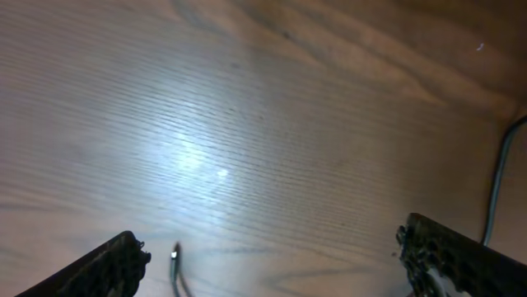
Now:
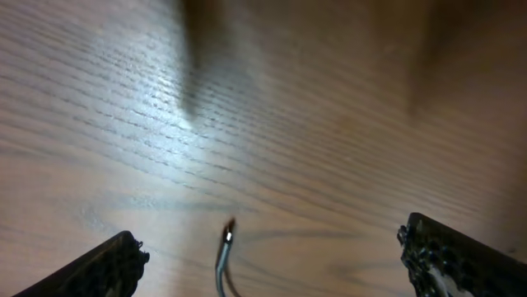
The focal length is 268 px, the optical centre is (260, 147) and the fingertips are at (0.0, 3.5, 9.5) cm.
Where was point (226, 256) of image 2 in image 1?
[178, 271]
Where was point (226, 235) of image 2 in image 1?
[171, 254]
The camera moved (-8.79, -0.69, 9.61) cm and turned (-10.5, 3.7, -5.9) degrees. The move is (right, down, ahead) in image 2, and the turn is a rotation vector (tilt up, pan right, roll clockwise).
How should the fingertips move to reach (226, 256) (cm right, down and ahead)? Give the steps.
In image 1: (178, 271)
Lens distortion: small
With the camera's turn undone = (178, 271) rotated by (10.5, -3.7, 5.9) degrees = (155, 208)
Parallax in x = 155 - 226 = -71 px
Pixels from centre = 155 - 260 = -105 px
Depth = (focal length * move right - pixels from centre * move ahead) / parallax = (268 * (-8.79) - (-105) * 9.61) / (-71) = (-2355.72 - (-1009.05)) / (-71) = -1346.67 / (-71) = 19.0 cm
Right of the camera = (x - centre x) * depth / focal length = (226 - 260) * 19.0 / 268 = -2.4 cm
Down from the camera = (y - centre y) * depth / focal length = (256 - 147) * 19.0 / 268 = 7.7 cm
Offset = (right, down, depth) - fingertips = (-2.4, 7.7, 19.0) - (0.0, 3.5, 9.5) = (-2.4, 4.2, 9.5) cm
Between the fingers? no
